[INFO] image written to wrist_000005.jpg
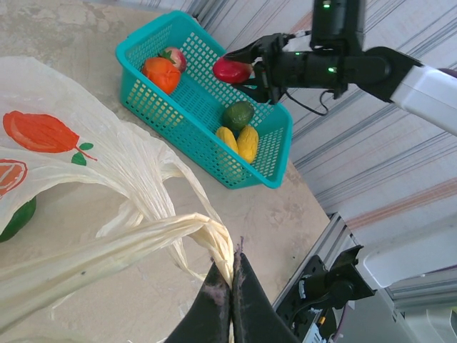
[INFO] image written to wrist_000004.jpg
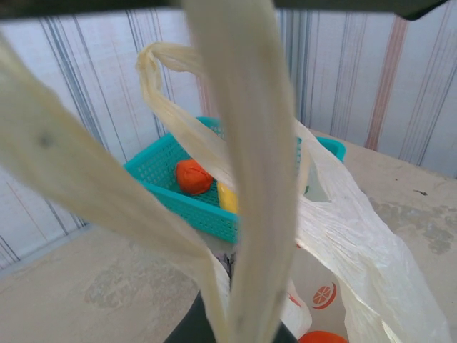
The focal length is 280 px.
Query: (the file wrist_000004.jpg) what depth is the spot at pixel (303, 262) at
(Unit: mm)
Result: Seen from the camera, the spot at pixel (303, 262) lies at a depth of 419 millimetres.
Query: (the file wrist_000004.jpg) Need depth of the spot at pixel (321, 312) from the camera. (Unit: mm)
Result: The photo places the spot at pixel (321, 312) at a depth of 364 millimetres.
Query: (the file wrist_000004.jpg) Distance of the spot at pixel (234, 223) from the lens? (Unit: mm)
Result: From the lens, the spot at pixel (234, 223) is about 399 millimetres away.
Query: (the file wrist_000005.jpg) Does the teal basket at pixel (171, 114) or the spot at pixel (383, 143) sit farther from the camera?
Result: Of the teal basket at pixel (171, 114) and the spot at pixel (383, 143), the more distant from the viewpoint is the spot at pixel (383, 143).
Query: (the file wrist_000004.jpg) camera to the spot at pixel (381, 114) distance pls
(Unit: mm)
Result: Measured from the camera, the spot at pixel (381, 114) is 677 millimetres away.
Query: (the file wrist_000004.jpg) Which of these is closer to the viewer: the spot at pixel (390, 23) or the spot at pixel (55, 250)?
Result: For the spot at pixel (390, 23) versus the spot at pixel (55, 250), closer to the camera is the spot at pixel (55, 250).
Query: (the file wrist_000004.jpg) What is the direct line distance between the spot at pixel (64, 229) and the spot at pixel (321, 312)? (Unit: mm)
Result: The distance separating the spot at pixel (64, 229) and the spot at pixel (321, 312) is roughly 490 millimetres.
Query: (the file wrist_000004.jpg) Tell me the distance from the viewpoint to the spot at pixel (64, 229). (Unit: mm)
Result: Measured from the camera, the spot at pixel (64, 229) is 551 millimetres away.
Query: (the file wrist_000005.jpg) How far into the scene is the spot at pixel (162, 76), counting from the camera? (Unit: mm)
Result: The spot at pixel (162, 76) has a depth from the camera of 504 millimetres.
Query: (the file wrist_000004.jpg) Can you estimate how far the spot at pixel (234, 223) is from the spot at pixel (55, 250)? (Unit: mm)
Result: The real-world distance between the spot at pixel (55, 250) and the spot at pixel (234, 223) is approximately 347 millimetres.
